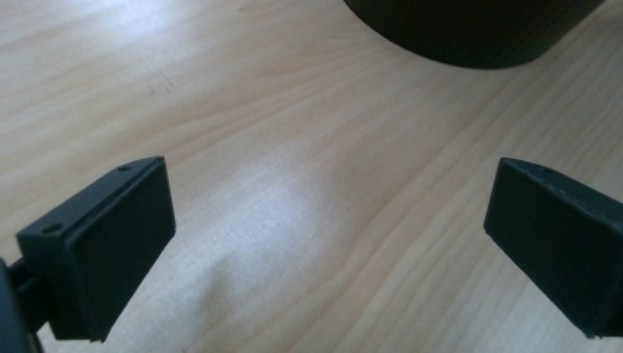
- the bin at (x=476, y=34) depth (from camera): 19.4 cm.
- sensor-to-point (x=178, y=337) distance: 12.8 cm.
- farthest of point (x=532, y=94) and point (x=535, y=175): Point (x=532, y=94).
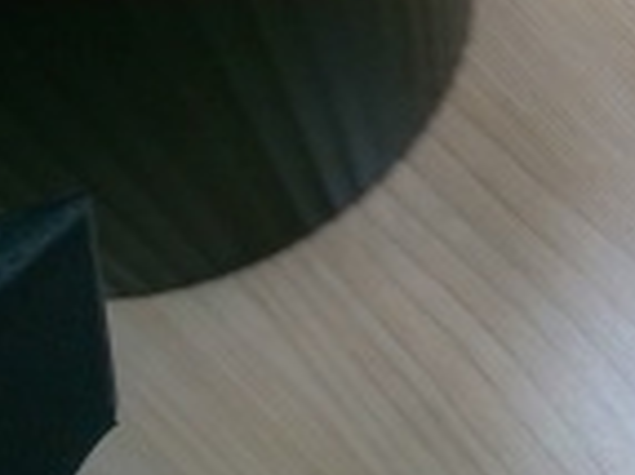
- point (x=370, y=308) depth (from camera): 25.2 cm.
- sensor-to-point (x=557, y=104) distance: 26.4 cm.
- farthest of point (x=552, y=6) and point (x=530, y=463): Point (x=552, y=6).
